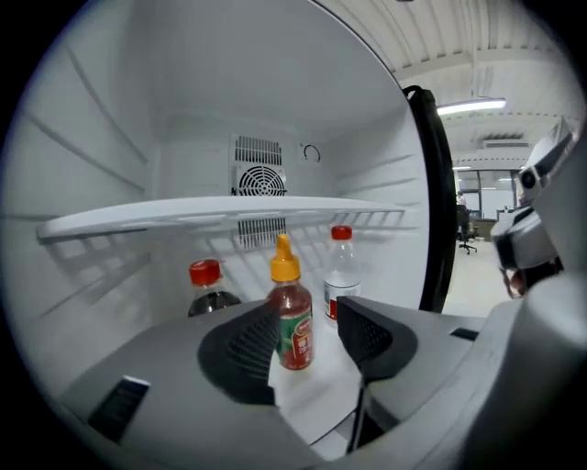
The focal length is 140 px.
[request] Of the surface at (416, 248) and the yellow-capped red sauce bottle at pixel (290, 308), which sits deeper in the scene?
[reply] The surface at (416, 248).
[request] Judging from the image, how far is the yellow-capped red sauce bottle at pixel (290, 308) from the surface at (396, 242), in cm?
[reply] 20.6 centimetres.
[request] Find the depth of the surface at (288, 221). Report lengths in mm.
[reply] 261 millimetres.
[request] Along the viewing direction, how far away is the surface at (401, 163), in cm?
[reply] 19.2 centimetres.
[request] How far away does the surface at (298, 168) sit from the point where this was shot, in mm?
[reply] 265 millimetres.
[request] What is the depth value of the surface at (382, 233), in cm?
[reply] 23.6 centimetres.
